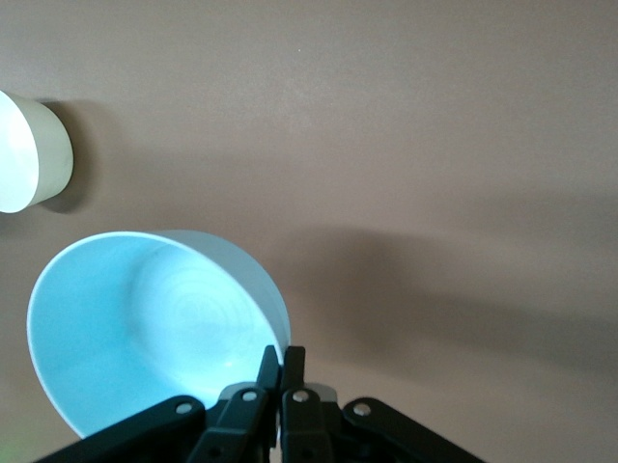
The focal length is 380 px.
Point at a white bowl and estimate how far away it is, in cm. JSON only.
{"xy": [29, 153], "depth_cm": 35.6}
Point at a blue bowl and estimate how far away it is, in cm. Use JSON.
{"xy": [146, 329], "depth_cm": 19.6}
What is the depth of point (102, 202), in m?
0.383
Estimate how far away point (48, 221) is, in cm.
41.7
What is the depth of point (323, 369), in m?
0.337
